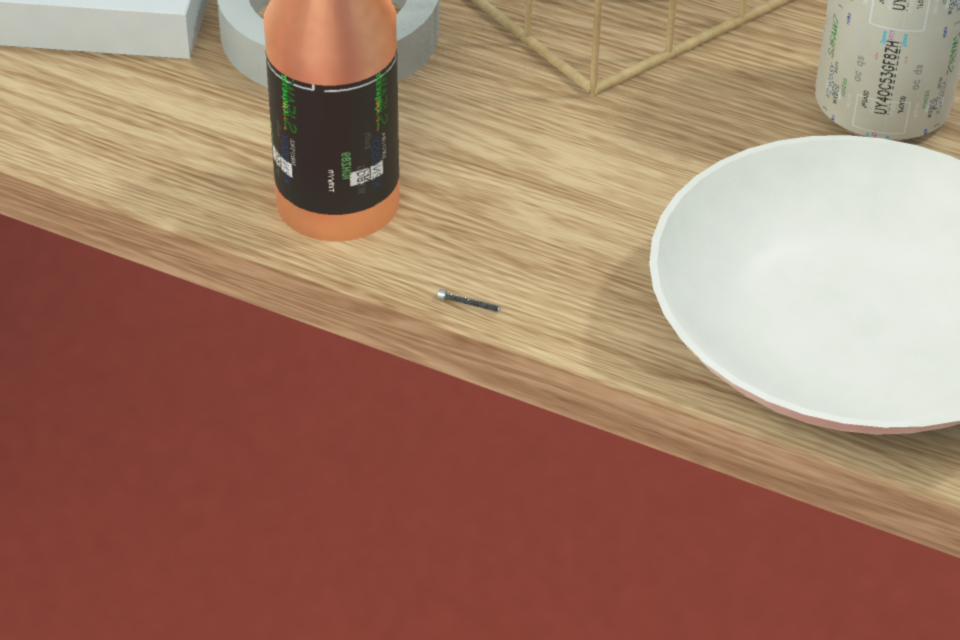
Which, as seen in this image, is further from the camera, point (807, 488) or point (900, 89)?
point (900, 89)

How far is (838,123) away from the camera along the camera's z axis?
0.99 m

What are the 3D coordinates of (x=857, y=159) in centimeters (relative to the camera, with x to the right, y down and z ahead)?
(16.0, -6.8, 93.1)

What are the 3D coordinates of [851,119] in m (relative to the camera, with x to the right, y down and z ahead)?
(0.166, -0.090, 0.980)

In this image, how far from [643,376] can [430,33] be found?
228mm

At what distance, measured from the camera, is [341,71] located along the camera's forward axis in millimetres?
874

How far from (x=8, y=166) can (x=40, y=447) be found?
835 millimetres

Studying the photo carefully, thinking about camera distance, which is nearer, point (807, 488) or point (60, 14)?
point (807, 488)

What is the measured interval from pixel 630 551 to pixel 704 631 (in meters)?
0.09

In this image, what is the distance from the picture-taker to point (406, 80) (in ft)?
3.34

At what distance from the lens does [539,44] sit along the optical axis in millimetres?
1029

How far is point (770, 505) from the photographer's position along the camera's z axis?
1738mm

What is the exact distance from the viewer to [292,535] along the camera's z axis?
67.30 inches

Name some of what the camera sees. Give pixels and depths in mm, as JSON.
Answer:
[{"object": "bowl", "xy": [822, 280], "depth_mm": 916}]

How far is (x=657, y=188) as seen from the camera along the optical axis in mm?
963

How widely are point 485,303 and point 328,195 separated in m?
0.08

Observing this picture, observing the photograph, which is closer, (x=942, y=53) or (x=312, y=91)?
(x=312, y=91)

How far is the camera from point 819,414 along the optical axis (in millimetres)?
814
